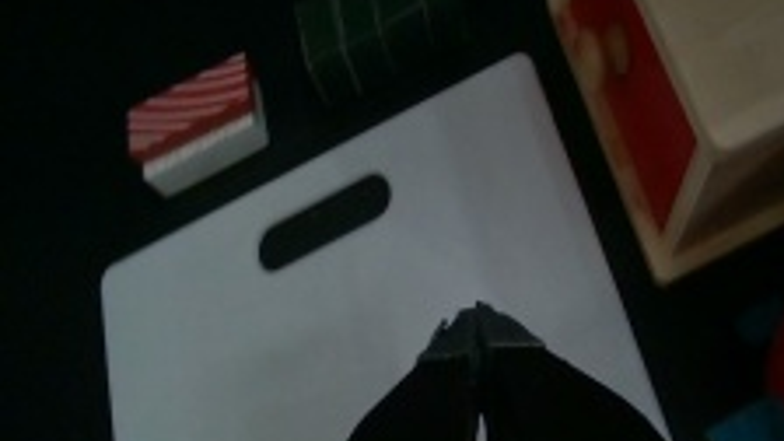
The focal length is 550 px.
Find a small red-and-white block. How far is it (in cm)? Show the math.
Pixel: (211, 120)
Edges: (133, 160), (262, 96)
Apparent size = sqrt((262 - 133)**2 + (160 - 96)**2) = 144 px
Actual size ~ 7.7 cm
Depth = focal length * actual size / apparent size = 550 * 7.7 / 144 = 29.4 cm
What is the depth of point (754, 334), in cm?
25.5
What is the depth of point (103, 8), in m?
0.39
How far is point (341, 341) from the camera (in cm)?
28.9
